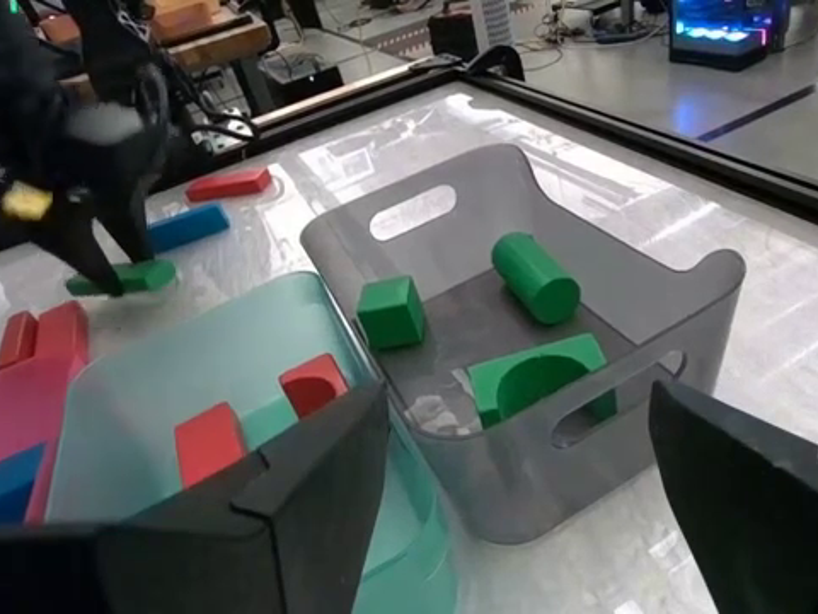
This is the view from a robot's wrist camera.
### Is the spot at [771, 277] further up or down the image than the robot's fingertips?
up

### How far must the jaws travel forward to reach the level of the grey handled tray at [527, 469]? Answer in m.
0.063

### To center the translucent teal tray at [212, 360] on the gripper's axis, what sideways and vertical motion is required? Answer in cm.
14.9 to the left; 7.4 down

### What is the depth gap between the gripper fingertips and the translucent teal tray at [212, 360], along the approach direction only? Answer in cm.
16.6

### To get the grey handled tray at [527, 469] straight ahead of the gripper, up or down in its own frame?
down

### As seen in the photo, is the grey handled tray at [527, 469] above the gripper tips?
no

